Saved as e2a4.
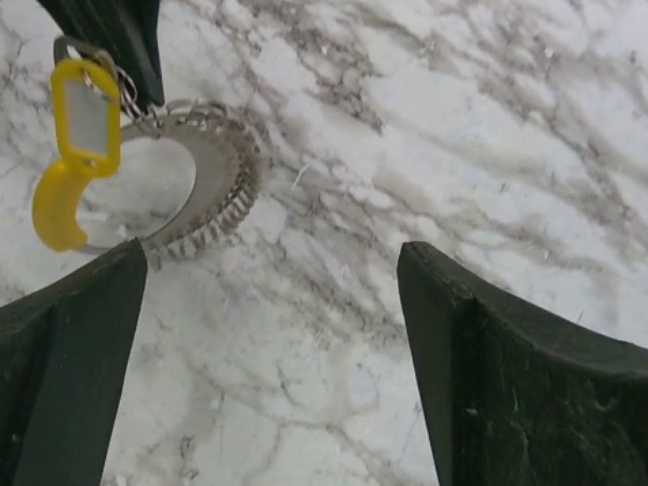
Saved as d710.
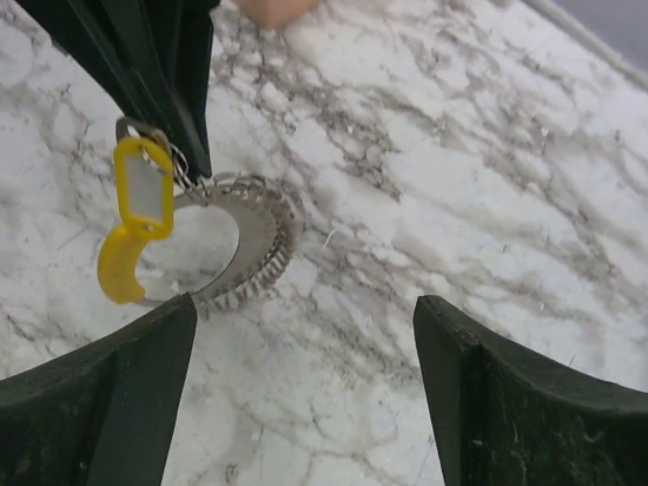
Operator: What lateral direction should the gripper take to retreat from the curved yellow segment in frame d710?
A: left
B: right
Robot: B
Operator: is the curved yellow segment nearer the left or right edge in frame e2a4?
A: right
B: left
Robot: B
